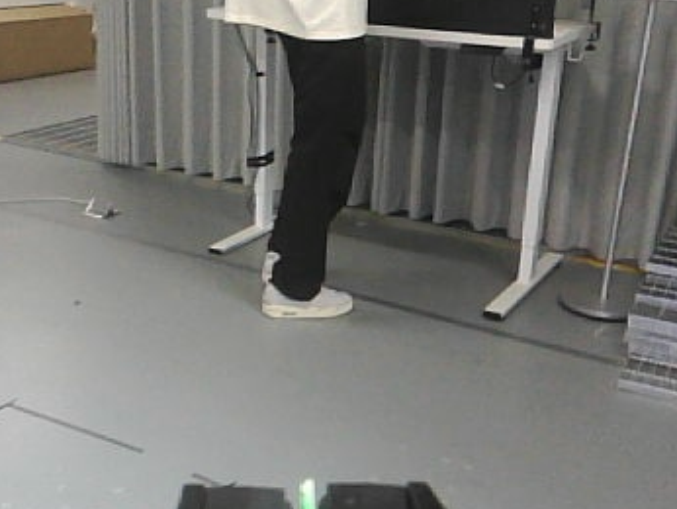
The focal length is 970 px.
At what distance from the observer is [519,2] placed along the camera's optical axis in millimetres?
2692

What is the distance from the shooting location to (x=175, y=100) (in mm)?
4207

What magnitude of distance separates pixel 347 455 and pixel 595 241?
166.9cm

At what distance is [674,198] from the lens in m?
3.327

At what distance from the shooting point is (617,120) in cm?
332.0

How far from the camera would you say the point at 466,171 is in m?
3.596

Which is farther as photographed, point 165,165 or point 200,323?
point 165,165

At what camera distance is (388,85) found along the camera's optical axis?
3.620m

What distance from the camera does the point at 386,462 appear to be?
211.6 centimetres

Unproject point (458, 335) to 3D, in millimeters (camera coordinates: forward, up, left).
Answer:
(2791, -235, -346)

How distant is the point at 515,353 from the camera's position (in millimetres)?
2700

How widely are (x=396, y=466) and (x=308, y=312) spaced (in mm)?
810

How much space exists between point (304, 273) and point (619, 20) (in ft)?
4.495

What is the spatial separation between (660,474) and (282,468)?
2.715ft

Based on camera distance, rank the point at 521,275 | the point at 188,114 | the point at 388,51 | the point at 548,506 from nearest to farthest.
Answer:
the point at 548,506
the point at 521,275
the point at 388,51
the point at 188,114

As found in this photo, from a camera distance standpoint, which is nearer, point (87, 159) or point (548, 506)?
point (548, 506)

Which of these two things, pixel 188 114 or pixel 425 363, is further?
pixel 188 114

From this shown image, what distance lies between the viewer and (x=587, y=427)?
91.30 inches

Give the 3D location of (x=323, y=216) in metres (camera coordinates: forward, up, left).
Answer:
(2.707, 0.106, 0.042)

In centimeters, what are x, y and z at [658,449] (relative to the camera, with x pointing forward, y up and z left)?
(224.8, -45.0, -73.5)

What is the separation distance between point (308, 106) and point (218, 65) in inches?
62.50

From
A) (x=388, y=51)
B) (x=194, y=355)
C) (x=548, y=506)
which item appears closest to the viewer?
(x=548, y=506)

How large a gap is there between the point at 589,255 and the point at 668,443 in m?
1.288
